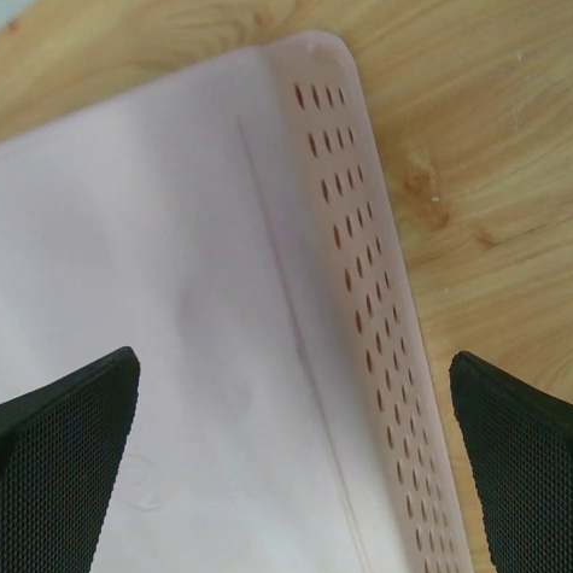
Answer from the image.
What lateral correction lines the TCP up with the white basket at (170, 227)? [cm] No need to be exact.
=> 3 cm left
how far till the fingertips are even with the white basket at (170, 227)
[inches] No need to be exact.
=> 1 in
